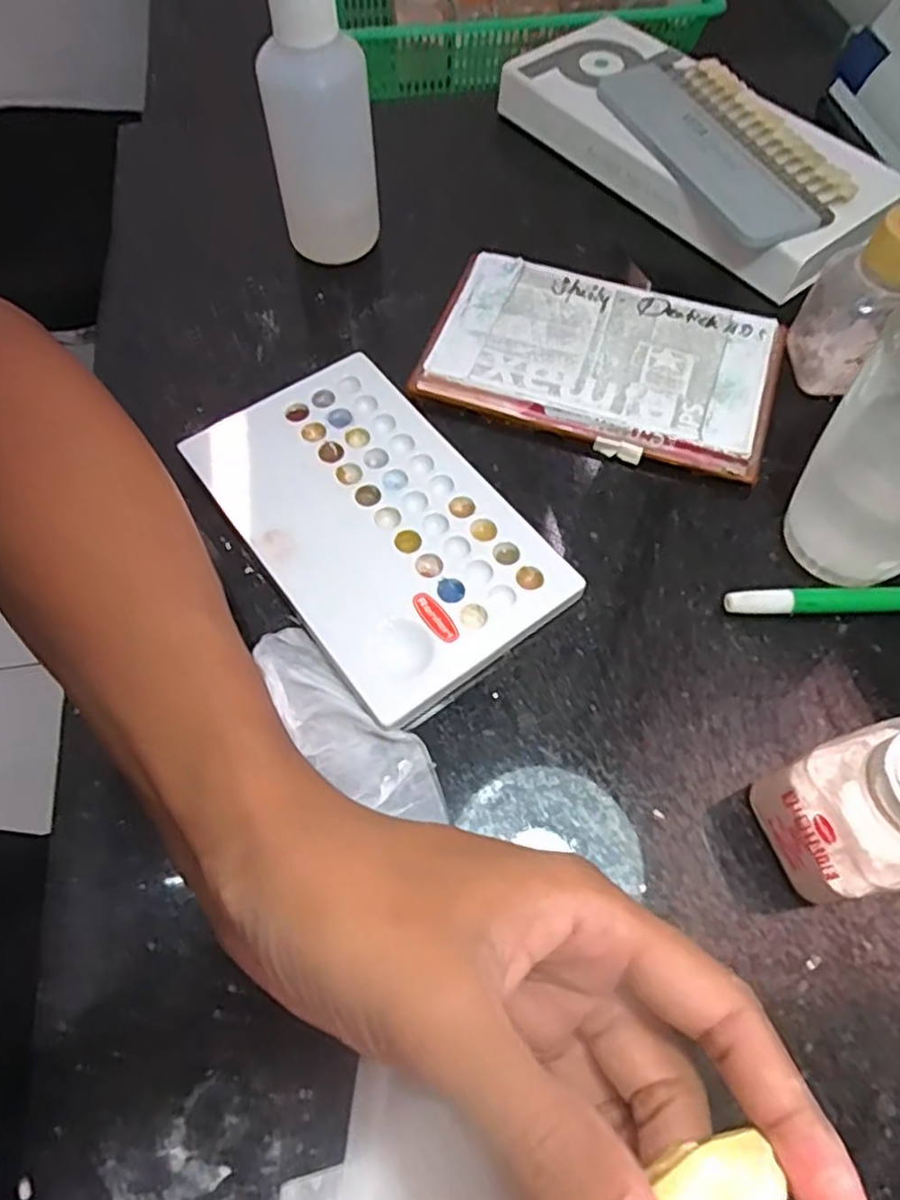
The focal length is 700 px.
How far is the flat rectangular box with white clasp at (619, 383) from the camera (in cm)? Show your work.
Edge pixels: (436, 327), (773, 407)
Real size ~ 15.5 cm
Apparent size = sqrt((773 - 436)**2 + (407 - 327)**2) = 346 px
Distance = focal length * real size / apparent size = 700 * 15.5 / 346 = 31.4 cm
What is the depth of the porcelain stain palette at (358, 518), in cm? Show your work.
Edge pixels: (275, 393), (490, 666)
Real size ~ 13.9 cm
Apparent size = sqrt((490 - 275)**2 + (666 - 393)**2) = 347 px
Distance = focal length * real size / apparent size = 700 * 13.9 / 347 = 28.0 cm
